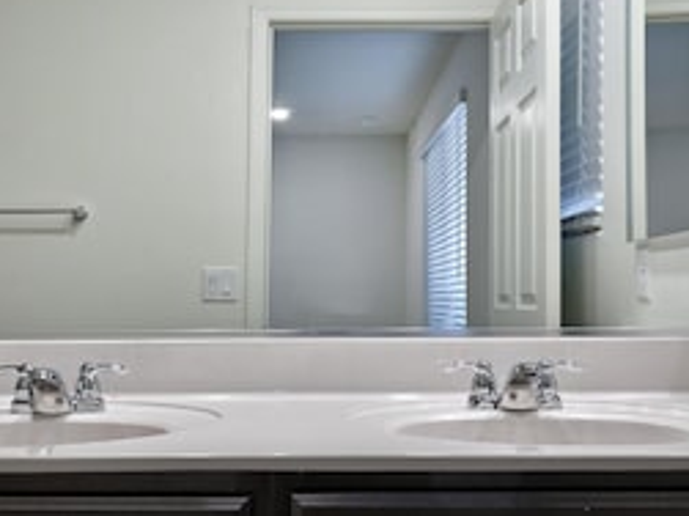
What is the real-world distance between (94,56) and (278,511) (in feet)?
3.37

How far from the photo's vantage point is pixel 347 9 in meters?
1.77

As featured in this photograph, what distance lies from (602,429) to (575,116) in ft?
1.97

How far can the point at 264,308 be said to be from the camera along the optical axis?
1707 millimetres

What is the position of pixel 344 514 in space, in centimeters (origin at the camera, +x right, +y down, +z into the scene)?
(0, 28, 103)

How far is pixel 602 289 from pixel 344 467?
817 millimetres

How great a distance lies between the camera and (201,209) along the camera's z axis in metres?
1.73

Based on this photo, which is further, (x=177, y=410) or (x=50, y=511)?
(x=177, y=410)

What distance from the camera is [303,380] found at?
1.65m

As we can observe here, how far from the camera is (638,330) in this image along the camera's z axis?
169 centimetres

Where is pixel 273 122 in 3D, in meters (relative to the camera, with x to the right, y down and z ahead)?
(-0.12, -0.23, 1.75)

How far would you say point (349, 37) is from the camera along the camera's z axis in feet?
5.78

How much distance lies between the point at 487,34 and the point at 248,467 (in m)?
1.01

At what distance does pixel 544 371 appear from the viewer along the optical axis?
1.47 metres

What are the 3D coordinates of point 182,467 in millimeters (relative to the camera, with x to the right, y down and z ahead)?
(-176, 230, 1044)

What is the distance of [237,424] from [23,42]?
34.4 inches

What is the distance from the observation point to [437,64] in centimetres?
175

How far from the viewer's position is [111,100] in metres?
1.76

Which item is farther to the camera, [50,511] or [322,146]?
[322,146]

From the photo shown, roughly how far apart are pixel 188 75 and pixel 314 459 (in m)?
0.93

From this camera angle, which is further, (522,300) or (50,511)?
(522,300)
